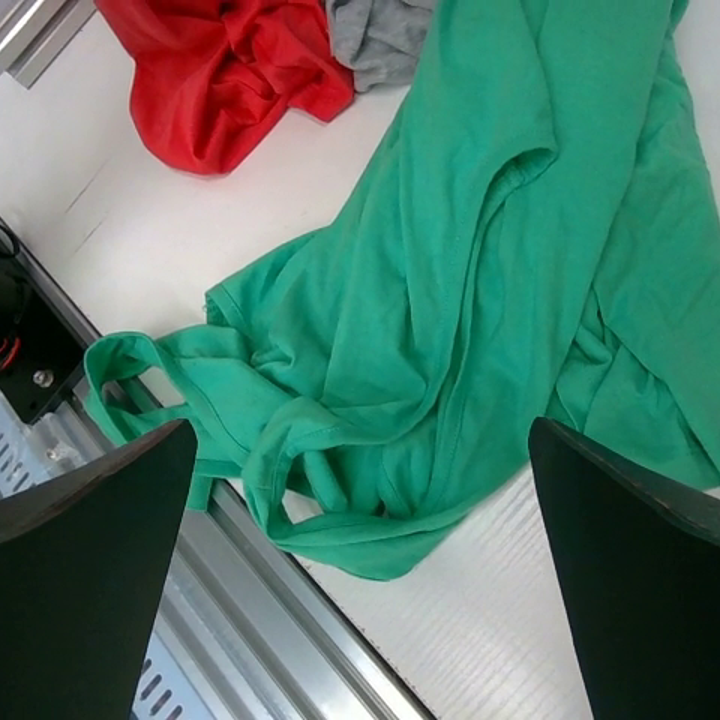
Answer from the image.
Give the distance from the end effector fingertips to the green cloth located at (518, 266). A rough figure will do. 7 inches from the fingertips.
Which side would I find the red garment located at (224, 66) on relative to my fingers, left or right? Going by the photo, left.
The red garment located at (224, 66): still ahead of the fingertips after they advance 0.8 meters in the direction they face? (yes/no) No.
